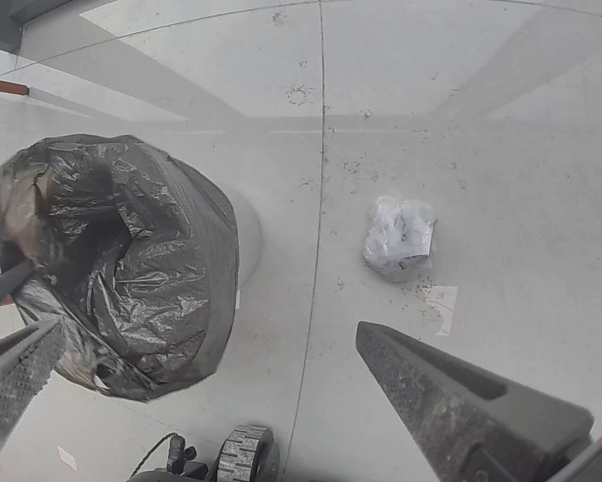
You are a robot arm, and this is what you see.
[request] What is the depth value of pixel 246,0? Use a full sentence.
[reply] The camera is separated from pixel 246,0 by 15.7 inches.
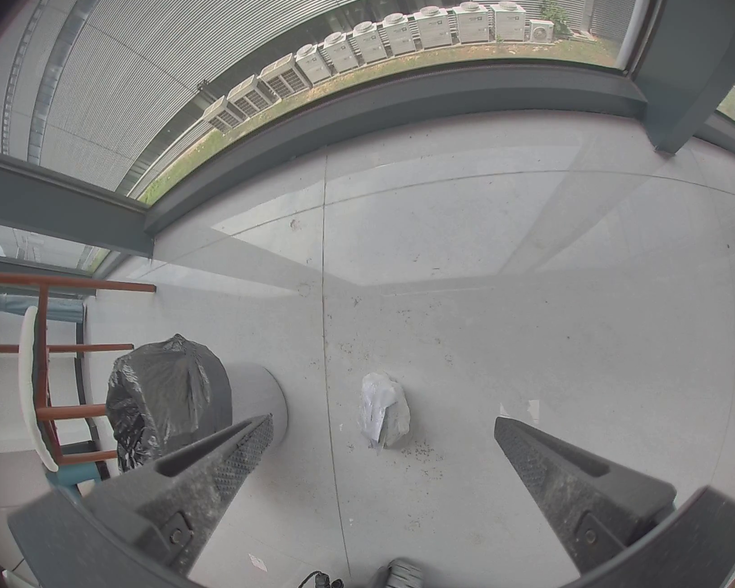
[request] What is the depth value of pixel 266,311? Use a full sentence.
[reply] The camera is separated from pixel 266,311 by 17.3 inches.
